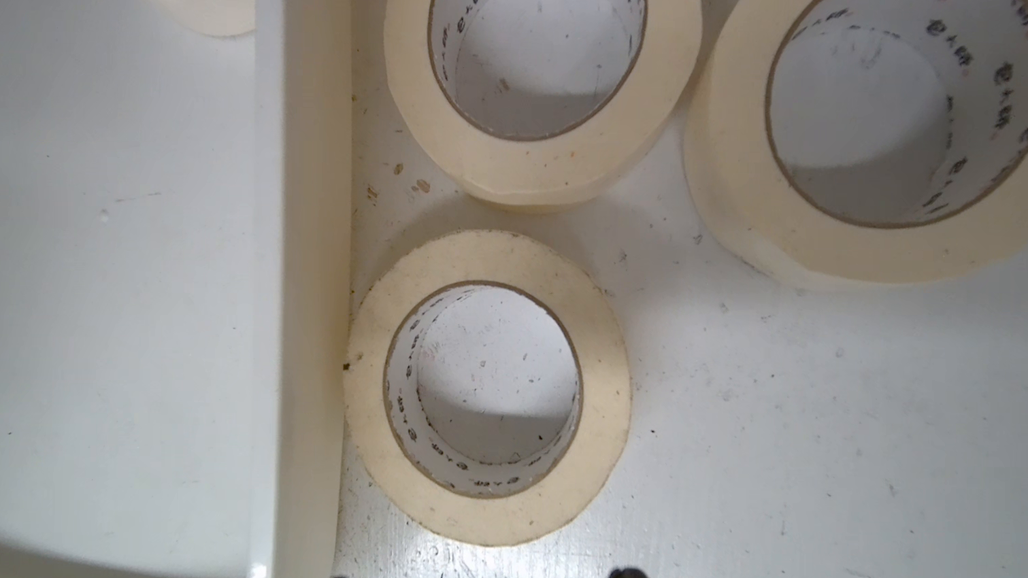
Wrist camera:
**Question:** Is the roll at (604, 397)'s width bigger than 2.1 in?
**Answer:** Yes.

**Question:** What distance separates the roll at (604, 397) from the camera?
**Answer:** 0.172 m.

